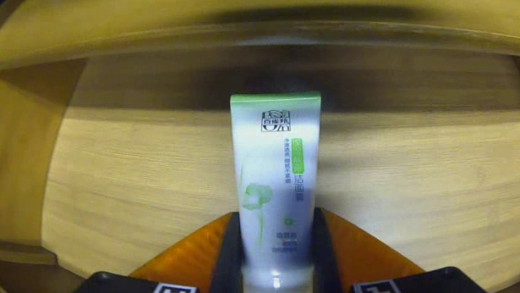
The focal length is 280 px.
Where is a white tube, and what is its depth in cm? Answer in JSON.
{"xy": [275, 190], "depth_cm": 12.2}
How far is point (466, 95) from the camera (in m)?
0.226
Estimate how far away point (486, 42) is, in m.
0.099
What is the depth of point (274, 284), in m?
0.109
